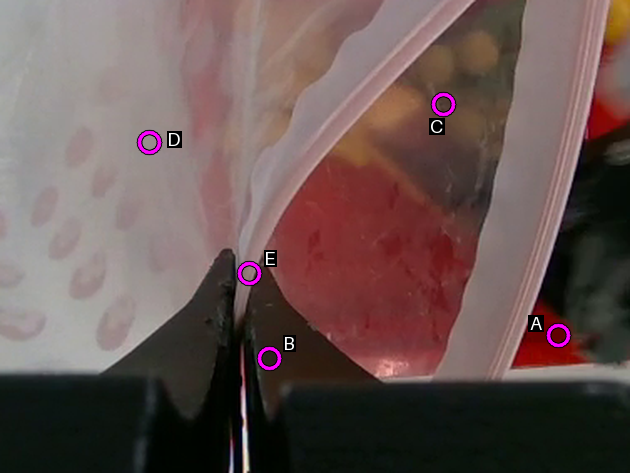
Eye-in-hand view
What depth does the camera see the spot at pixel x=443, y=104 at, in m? 0.246
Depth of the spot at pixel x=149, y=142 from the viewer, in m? 0.260
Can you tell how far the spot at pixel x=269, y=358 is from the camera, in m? 0.086
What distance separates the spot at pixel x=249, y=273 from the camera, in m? 0.125
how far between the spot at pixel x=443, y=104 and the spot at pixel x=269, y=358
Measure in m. 0.181
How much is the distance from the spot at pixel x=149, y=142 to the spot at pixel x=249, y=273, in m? 0.153
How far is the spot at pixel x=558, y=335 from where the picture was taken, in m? 0.387
